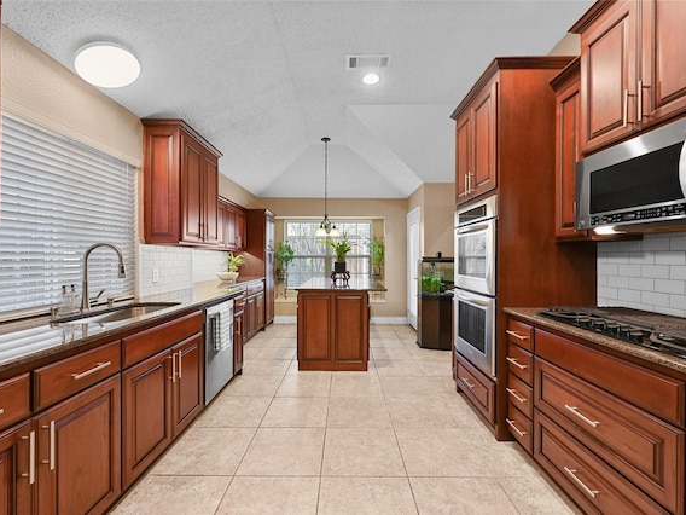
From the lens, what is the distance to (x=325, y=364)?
13.8 feet

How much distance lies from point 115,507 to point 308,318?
2.50m

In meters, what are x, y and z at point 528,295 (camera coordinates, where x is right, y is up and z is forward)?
(1.30, -0.27, 2.60)

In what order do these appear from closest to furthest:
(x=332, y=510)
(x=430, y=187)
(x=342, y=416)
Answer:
(x=332, y=510) → (x=342, y=416) → (x=430, y=187)

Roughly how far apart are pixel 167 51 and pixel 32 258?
1689 millimetres

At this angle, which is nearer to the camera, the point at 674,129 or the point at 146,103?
the point at 674,129

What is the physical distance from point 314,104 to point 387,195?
3.16 m

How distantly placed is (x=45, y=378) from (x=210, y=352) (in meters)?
1.80

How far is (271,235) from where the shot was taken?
7.00m

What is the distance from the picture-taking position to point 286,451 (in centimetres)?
247

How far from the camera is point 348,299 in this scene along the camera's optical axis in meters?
4.18

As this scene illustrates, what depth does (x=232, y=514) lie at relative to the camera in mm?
1859

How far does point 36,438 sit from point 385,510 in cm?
158

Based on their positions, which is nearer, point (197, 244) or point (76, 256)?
point (76, 256)

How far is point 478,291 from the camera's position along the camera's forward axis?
286cm

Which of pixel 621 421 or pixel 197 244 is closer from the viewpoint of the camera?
pixel 621 421

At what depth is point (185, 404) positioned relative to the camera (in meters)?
2.67

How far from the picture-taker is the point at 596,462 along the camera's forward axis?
1676 millimetres

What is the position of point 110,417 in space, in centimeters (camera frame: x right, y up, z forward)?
(-114, -78, 180)

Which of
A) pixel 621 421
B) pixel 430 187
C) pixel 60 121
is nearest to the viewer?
pixel 621 421

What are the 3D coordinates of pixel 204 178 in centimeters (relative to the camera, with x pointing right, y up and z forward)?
(-146, 84, 389)

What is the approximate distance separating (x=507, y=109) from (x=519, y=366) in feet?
5.75

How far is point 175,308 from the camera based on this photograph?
2533 mm
